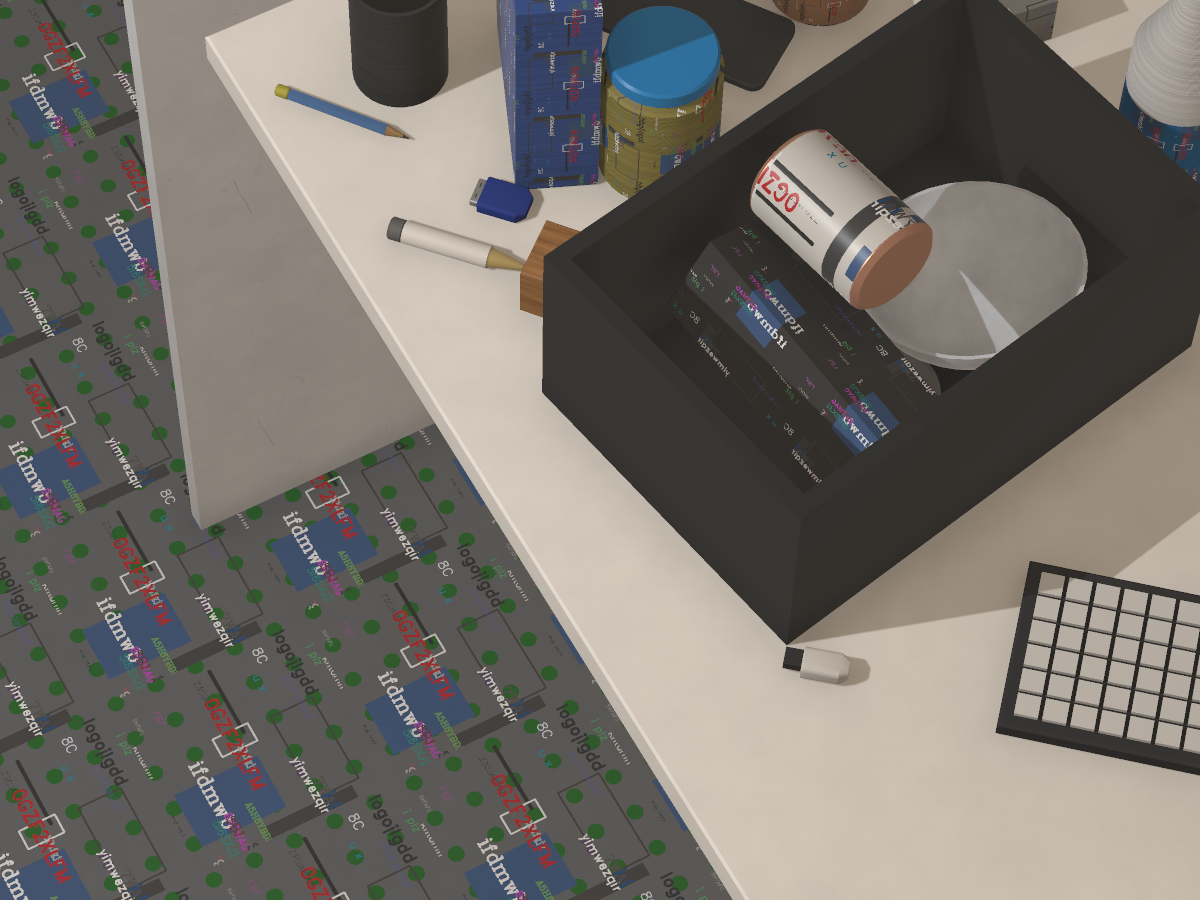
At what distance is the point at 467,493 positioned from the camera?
3.880 m

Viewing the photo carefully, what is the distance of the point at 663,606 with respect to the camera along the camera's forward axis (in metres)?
2.794

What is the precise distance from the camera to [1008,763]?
273.6 cm

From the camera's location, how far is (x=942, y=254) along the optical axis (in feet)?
9.617

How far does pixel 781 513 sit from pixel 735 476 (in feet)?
0.151

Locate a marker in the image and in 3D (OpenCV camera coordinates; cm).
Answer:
(449,245), at (-10.7, -14.5, 292.6)

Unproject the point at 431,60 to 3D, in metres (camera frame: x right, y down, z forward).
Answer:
(-0.122, -0.281, 2.974)

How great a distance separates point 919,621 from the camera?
109.89 inches

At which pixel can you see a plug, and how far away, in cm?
[818, 664], 275.4 cm

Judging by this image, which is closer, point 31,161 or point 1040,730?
point 1040,730

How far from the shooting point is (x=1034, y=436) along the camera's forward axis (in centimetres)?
282.2

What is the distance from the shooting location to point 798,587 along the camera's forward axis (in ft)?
8.918

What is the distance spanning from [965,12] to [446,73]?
39.5cm

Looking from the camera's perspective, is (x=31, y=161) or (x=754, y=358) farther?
(x=31, y=161)

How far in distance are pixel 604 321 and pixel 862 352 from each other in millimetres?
187

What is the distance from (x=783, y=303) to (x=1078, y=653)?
307mm

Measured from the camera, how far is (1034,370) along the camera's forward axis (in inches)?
107.59

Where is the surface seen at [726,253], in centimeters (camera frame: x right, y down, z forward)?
(8.5, -13.3, 278.1)

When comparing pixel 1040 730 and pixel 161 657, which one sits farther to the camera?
pixel 161 657
